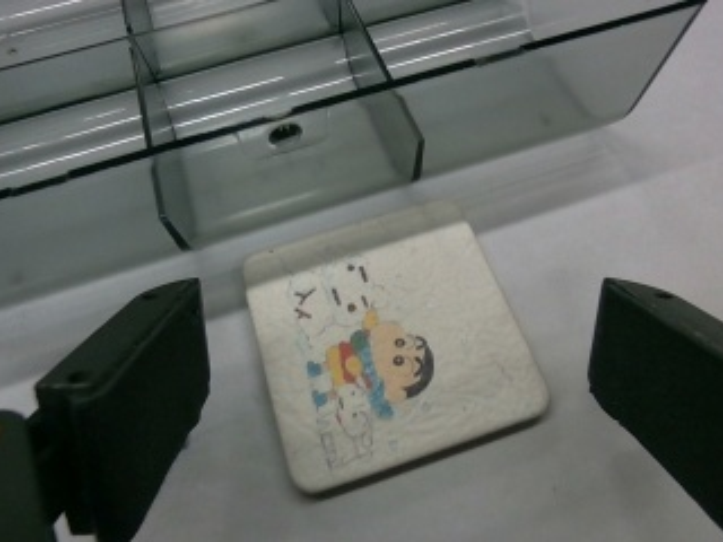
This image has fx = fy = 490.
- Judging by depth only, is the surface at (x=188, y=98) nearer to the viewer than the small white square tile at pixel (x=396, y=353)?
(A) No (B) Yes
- A
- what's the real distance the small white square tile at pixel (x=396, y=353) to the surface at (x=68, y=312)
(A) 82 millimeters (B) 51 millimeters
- A
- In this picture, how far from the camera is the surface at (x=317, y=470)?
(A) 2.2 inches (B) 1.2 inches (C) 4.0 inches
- C
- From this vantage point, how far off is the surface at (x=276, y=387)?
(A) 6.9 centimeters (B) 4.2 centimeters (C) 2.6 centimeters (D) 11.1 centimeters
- D
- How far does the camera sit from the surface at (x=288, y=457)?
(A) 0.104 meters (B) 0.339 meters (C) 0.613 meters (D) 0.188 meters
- A
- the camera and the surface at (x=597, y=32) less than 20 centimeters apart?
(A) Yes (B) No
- A
